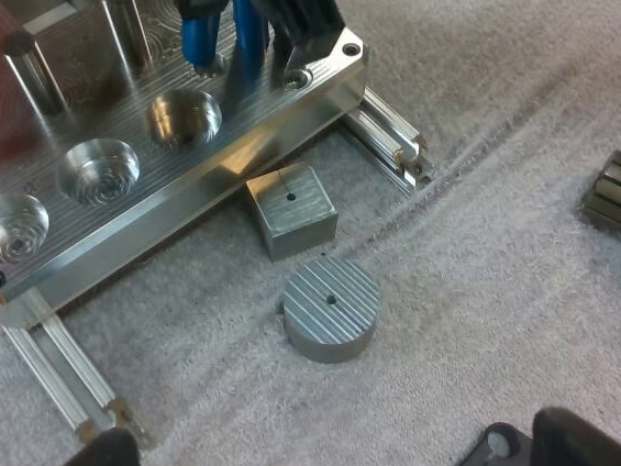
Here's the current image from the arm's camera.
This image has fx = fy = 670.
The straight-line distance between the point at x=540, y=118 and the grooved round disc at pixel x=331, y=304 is 0.20 m.
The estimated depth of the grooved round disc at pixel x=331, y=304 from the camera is 0.34 m.
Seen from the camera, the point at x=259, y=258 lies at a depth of 0.38 m.
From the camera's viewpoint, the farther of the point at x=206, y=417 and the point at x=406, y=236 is the point at x=406, y=236.
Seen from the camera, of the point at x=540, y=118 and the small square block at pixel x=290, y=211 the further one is the point at x=540, y=118.
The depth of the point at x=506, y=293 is 0.37 m.
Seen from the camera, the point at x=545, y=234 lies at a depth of 0.39 m.
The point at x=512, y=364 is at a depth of 0.35 m.
